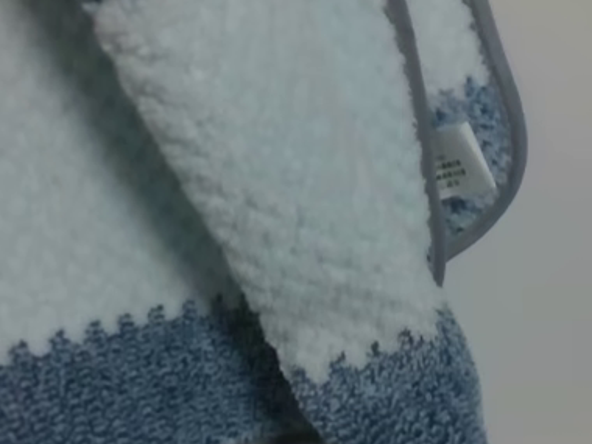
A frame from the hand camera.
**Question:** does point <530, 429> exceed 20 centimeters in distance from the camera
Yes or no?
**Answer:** yes

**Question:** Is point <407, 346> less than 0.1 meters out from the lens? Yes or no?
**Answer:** no

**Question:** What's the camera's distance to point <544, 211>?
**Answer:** Looks like 29.6 centimeters.

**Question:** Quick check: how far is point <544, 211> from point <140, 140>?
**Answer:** 13.4 centimeters or so.

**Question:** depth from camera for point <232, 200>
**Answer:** About 20.0 centimeters.

